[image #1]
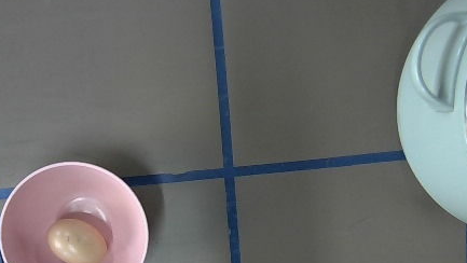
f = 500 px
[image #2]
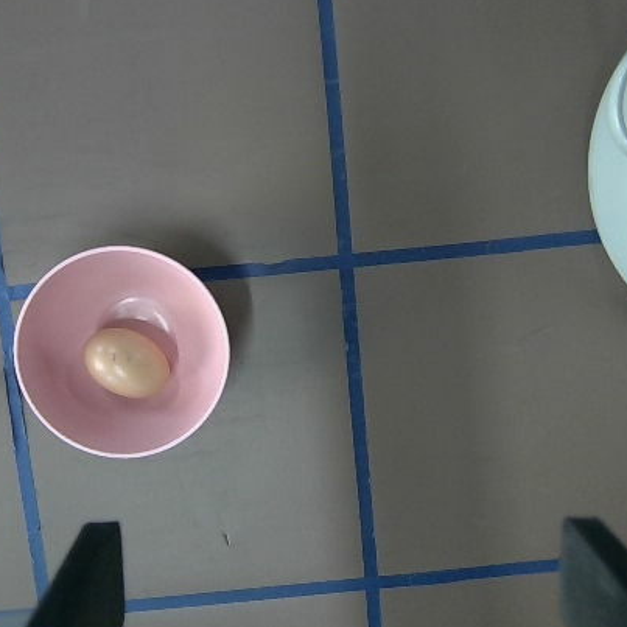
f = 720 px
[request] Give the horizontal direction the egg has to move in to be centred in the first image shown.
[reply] right
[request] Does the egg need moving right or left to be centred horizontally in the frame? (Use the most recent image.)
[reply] right
